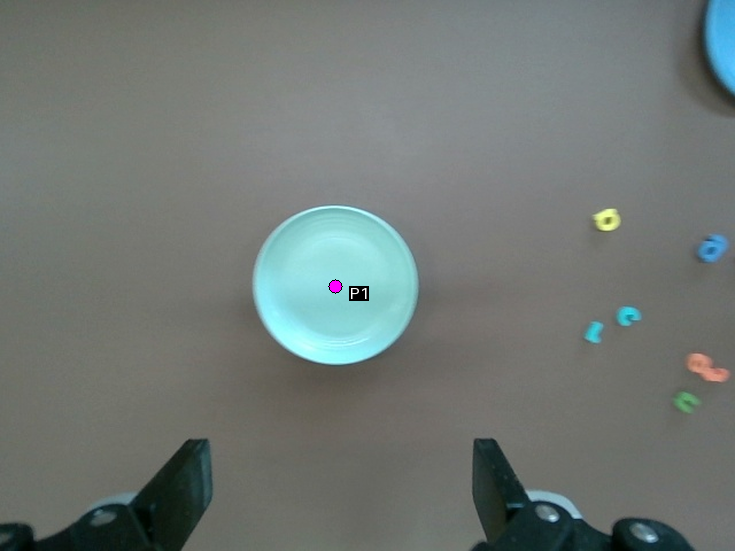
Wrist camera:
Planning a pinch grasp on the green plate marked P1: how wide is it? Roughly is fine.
Around 8 in.
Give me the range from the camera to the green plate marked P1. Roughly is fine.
Around 22 in.
